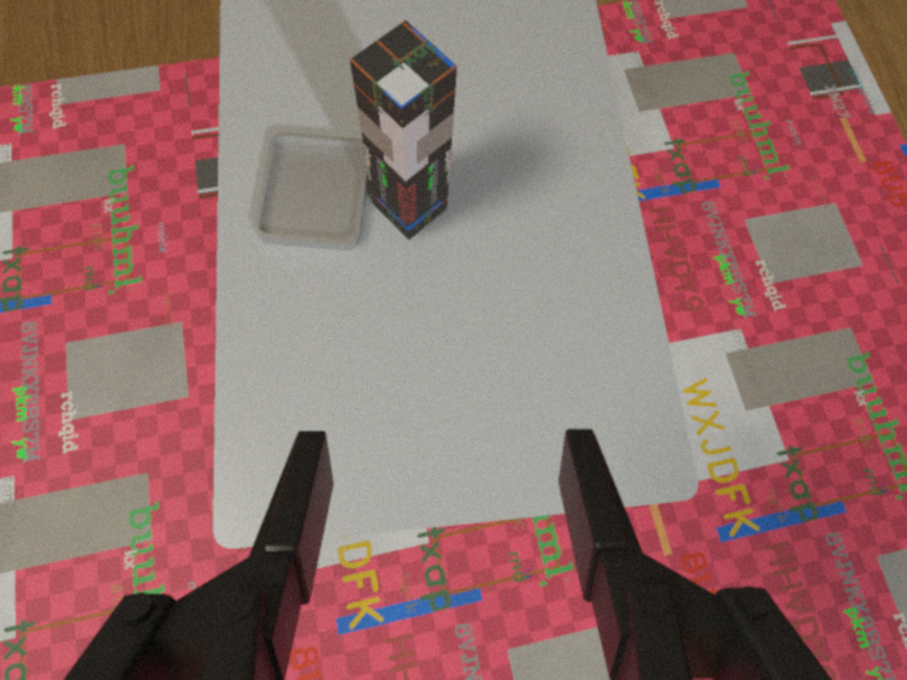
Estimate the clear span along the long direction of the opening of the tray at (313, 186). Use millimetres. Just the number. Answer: 91
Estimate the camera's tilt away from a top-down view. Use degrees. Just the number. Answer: 17
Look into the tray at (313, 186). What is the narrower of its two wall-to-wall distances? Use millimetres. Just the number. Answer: 76
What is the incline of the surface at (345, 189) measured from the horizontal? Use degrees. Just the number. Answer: 0
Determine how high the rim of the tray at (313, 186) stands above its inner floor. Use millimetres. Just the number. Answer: 8
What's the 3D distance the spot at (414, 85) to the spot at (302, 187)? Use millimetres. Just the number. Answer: 189
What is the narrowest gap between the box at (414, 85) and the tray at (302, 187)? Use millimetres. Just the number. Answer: 7
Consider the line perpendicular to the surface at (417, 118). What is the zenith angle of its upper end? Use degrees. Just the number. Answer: 90
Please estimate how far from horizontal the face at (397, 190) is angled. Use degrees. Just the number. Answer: 90
